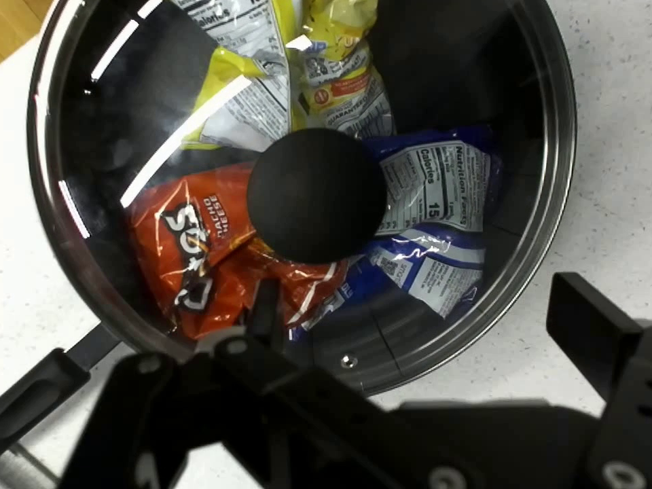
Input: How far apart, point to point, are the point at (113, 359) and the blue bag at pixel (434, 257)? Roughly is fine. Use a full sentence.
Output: The Euclidean distance from the point at (113, 359) to the blue bag at pixel (434, 257) measures 234 mm.
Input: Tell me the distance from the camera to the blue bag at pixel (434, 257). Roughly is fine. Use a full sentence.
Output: Looking through the camera, the blue bag at pixel (434, 257) is about 281 mm away.
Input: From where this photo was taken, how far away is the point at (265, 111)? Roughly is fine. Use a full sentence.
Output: Relative to the camera, the point at (265, 111) sits at a depth of 253 mm.
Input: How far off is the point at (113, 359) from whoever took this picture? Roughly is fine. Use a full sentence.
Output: The z-distance from the camera to the point at (113, 359) is 350 mm.
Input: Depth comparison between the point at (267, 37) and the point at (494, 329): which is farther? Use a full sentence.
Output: As for the point at (267, 37) and the point at (494, 329), the farther away is the point at (494, 329).
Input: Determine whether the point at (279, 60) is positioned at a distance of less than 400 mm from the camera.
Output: yep
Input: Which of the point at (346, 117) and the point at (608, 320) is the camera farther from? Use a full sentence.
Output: Between the point at (346, 117) and the point at (608, 320), the greater distance from the camera belongs to the point at (346, 117).
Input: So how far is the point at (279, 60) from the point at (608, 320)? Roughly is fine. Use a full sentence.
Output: The 3D distance between the point at (279, 60) and the point at (608, 320) comes to 186 mm.
